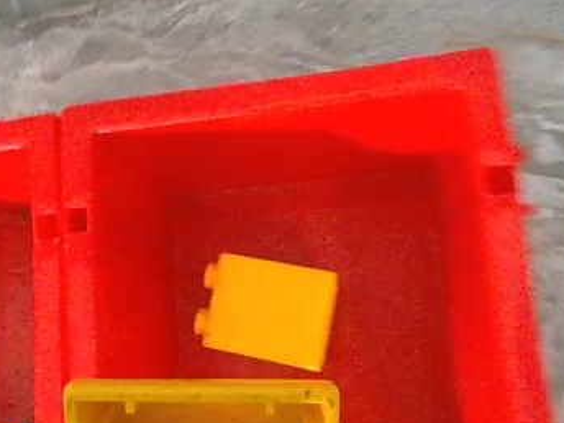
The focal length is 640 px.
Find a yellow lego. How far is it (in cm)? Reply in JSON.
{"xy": [269, 312], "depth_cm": 20.6}
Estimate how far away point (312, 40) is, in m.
0.254
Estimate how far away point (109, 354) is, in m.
0.178
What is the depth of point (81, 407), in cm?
7.4
